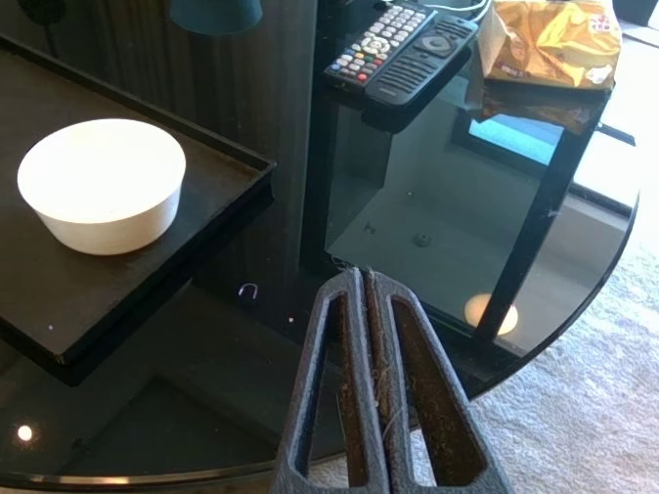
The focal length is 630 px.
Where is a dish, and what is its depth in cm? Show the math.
Position in the image: (104, 187)
Edge pixels: (18, 187), (182, 187)
Span in the image = 182 - 18 = 164 px
Physical span ≈ 11.4 cm
Depth = focal length × physical span / span in the image = 630 × 11.4 / 164 = 43.8 cm
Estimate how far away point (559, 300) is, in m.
0.480
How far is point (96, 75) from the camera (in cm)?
61.8
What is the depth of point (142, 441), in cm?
38.9
